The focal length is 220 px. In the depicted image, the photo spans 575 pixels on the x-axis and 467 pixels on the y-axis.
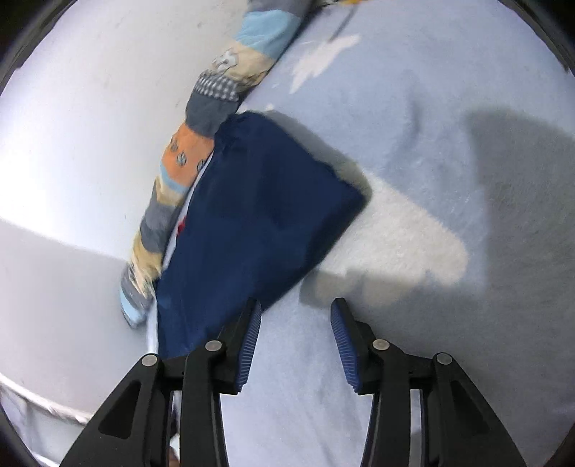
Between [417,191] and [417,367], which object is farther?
[417,191]

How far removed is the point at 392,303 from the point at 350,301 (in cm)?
2.2

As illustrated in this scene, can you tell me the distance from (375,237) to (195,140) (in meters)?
0.55

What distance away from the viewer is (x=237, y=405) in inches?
5.72

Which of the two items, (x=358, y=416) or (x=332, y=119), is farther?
(x=332, y=119)

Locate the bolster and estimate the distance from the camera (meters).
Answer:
(201, 118), 0.452 meters

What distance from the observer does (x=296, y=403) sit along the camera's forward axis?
10.1 centimetres

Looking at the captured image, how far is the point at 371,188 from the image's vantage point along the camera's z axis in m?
0.10

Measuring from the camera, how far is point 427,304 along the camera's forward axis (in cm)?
6.7

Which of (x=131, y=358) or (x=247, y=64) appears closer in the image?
(x=247, y=64)

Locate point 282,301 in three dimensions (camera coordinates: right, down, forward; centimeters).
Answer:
(-0.5, 3.4, 13.5)

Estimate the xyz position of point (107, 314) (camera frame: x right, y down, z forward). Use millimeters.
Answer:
(-1000, 370, 866)

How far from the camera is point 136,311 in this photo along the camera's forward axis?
0.84 metres

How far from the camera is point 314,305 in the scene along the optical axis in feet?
0.37

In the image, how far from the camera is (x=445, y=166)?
71mm

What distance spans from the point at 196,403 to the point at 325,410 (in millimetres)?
69

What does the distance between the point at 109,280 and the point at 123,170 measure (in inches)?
26.15

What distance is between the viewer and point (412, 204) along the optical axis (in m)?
0.08
